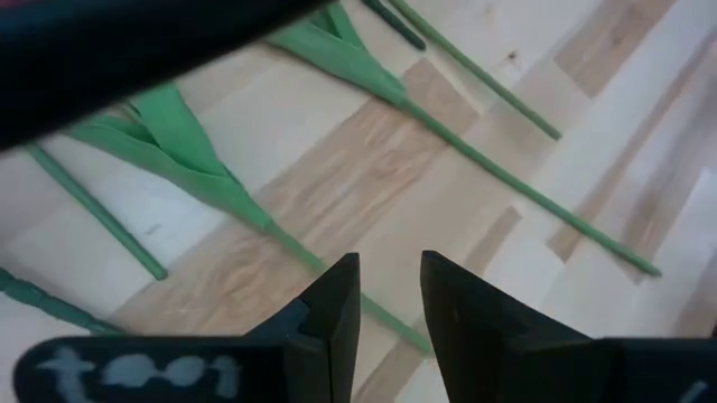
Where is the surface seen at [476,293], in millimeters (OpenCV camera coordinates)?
(24, 19, 76)

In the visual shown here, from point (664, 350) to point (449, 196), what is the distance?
6.01 inches

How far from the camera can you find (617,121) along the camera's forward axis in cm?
23.1

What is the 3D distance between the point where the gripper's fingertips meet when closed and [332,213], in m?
0.06

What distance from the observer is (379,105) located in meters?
0.18

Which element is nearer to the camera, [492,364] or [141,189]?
[492,364]

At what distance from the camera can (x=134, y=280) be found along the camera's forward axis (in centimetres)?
13.9

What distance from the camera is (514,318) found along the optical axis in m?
0.07

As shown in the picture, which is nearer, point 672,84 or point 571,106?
point 571,106

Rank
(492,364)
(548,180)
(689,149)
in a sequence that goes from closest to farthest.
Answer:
(492,364) → (548,180) → (689,149)

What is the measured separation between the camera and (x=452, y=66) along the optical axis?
20.4 cm

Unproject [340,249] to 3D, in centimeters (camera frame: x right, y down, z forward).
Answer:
(-0.9, 2.0, 16.4)

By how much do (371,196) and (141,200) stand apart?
98mm

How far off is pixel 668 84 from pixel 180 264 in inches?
12.90

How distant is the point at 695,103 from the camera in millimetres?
257

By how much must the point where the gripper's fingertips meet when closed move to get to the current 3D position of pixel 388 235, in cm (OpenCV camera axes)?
(0.3, -0.5, 6.2)

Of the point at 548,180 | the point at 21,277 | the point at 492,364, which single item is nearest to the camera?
the point at 492,364

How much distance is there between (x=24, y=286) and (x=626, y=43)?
35.9 centimetres

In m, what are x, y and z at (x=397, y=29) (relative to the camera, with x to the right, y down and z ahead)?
(0.020, -0.096, 0.199)

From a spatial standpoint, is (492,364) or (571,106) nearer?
(492,364)

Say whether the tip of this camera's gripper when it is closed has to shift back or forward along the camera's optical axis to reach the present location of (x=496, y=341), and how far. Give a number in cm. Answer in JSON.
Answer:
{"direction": "back", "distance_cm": 5.1}

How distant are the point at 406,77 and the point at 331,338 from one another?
16.4 cm

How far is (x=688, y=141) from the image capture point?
246 mm

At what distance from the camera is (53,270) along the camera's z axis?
13.2 centimetres

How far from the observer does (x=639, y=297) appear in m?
0.20

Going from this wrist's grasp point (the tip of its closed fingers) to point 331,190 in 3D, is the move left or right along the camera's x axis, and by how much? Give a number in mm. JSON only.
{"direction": "left", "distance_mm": 24}

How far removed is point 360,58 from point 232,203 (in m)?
0.09
